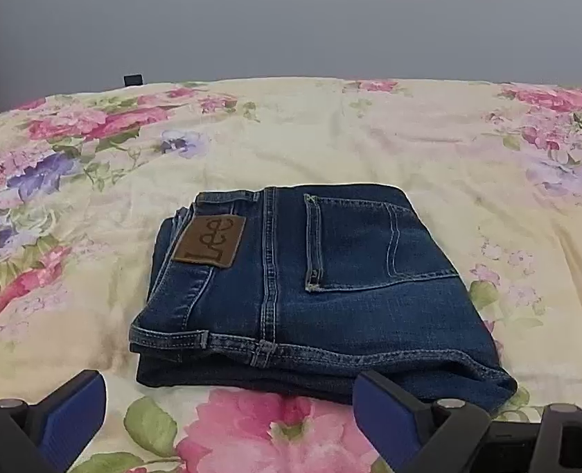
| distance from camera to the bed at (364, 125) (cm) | 76 |
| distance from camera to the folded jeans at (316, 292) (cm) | 40 |
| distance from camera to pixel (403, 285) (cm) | 41 |
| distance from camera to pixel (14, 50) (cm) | 213 |
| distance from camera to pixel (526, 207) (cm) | 57 |
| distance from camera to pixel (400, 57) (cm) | 197 |
